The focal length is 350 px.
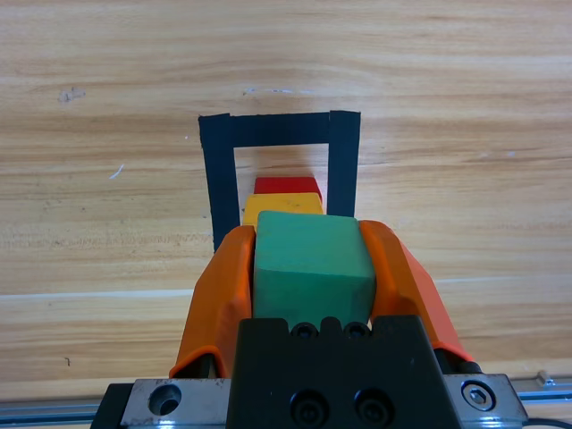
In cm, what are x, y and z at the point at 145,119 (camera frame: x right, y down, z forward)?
(-8.8, -6.2, 22.1)

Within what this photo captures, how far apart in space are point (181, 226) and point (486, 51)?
227 millimetres

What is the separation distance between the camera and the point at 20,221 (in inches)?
9.70

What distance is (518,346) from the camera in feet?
1.016

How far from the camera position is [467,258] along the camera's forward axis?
0.888 ft

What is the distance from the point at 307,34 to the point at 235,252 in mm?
151

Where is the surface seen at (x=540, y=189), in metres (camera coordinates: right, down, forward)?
(0.183, -0.020, 0.249)

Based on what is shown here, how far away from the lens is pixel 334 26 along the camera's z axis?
0.666 feet

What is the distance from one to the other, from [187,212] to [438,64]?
0.620 feet

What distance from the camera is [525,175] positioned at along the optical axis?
244 millimetres

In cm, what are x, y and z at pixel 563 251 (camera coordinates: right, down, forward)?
(21.7, 2.7, 27.1)

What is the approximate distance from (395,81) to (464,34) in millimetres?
47

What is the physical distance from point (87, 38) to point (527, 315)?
383mm

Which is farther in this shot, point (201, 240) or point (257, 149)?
point (201, 240)

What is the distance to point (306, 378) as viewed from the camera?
0.212 feet

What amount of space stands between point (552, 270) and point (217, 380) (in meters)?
0.306

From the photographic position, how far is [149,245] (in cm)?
25.8

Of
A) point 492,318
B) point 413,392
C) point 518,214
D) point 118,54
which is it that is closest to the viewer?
point 413,392

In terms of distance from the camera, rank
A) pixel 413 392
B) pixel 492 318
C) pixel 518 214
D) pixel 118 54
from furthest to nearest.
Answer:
1. pixel 492 318
2. pixel 518 214
3. pixel 118 54
4. pixel 413 392

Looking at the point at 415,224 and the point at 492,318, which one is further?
the point at 492,318

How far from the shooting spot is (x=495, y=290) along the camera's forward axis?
284mm

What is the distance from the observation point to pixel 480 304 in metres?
0.289

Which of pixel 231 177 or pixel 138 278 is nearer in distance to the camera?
pixel 231 177
